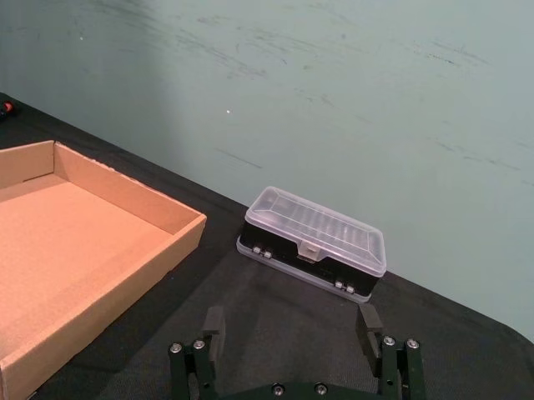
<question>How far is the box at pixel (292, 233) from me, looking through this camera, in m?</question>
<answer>roughly 0.340 m</answer>
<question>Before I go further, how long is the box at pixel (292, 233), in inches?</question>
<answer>roughly 6.0 in</answer>
